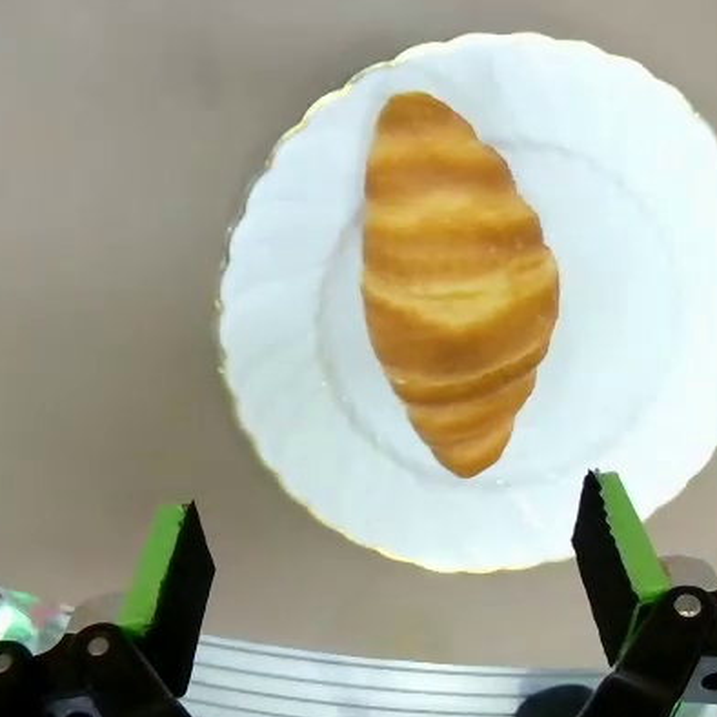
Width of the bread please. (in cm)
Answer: Just about 6.7 cm.
